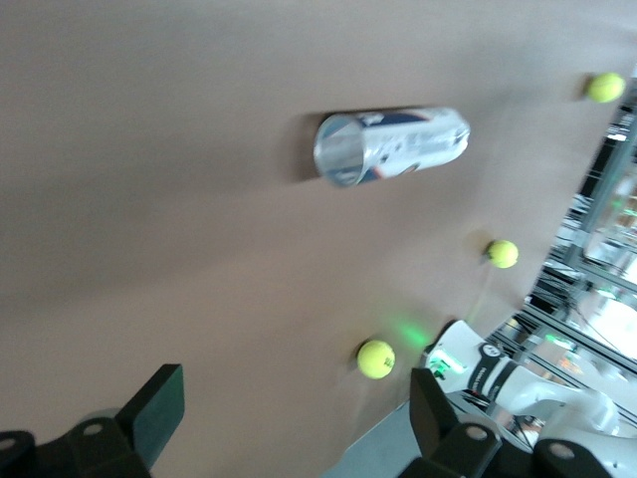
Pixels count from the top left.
Query: Where is the can seen at (368, 146) relative to my fingertips, in my own frame, in metres?
Result: Right: 0.057 metres; up: 0.138 metres; forward: 0.232 metres
